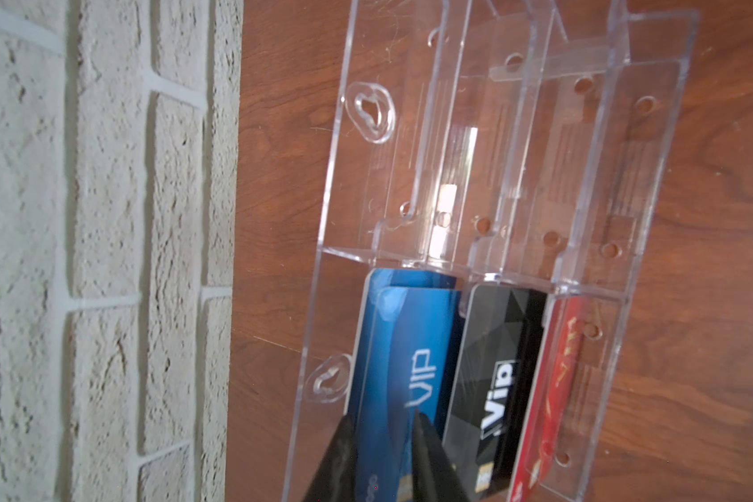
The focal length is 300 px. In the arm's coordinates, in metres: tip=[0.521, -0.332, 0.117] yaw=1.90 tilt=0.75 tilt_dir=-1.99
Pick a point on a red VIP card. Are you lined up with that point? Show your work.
Red VIP card: at (562, 371)
Where the gripper would land, going straight down: (385, 422)
Offset right in the image ≈ 0.042 m
Offset up in the image ≈ -0.003 m
Image right, in the arm's axes = (cos(yaw), sin(yaw)) = (cos(1.90), sin(1.90)) = (-0.323, 0.946)
Image up, in the arm's axes = (-sin(yaw), cos(yaw)) = (-0.946, -0.323)
Move = offset right * image right + offset up * image up = 0.042 * (-0.323, 0.946) + (-0.003) * (-0.946, -0.323) = (-0.011, 0.041) m
Goal = tip + move = (0.521, -0.332) + (-0.011, 0.041) = (0.510, -0.291) m
Length of the move = sqrt((-0.011)^2 + 0.041^2) = 0.042 m
Lined up (within 0.02 m)? 0.042 >= 0.02, so no
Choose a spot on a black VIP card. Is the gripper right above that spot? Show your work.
Black VIP card: at (502, 371)
Where the gripper would land, going straight down: (385, 422)
Offset right in the image ≈ 0.026 m
Offset up in the image ≈ 0.009 m
Image right, in the arm's axes = (cos(yaw), sin(yaw)) = (cos(1.90), sin(1.90)) = (-0.323, 0.946)
Image up, in the arm's axes = (-sin(yaw), cos(yaw)) = (-0.946, -0.323)
Move = offset right * image right + offset up * image up = 0.026 * (-0.323, 0.946) + 0.009 * (-0.946, -0.323) = (-0.017, 0.022) m
Goal = tip + move = (0.521, -0.332) + (-0.017, 0.022) = (0.504, -0.310) m
Length of the move = sqrt((-0.017)^2 + 0.022^2) = 0.028 m
Lined up (within 0.02 m)? 0.028 >= 0.02, so no
